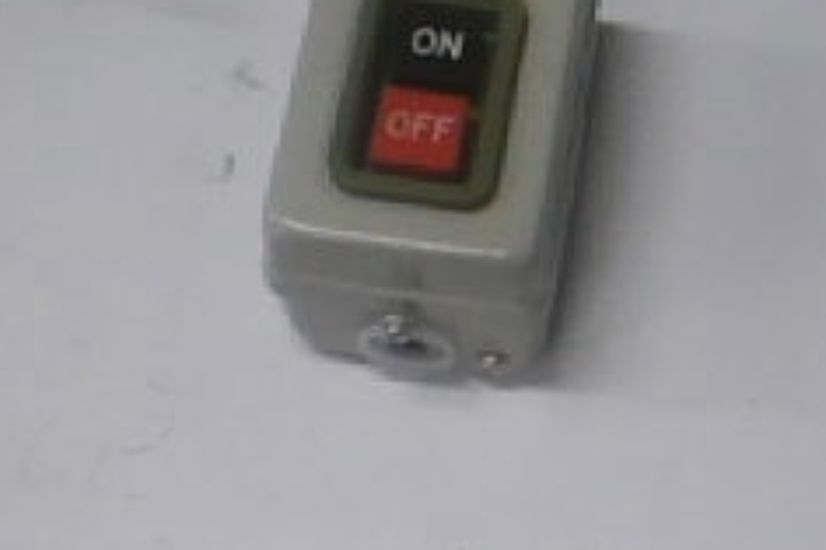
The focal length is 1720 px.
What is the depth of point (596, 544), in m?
0.362
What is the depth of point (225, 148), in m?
0.400
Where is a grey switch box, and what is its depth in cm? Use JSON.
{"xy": [435, 117], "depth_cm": 34.1}
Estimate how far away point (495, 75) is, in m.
0.345
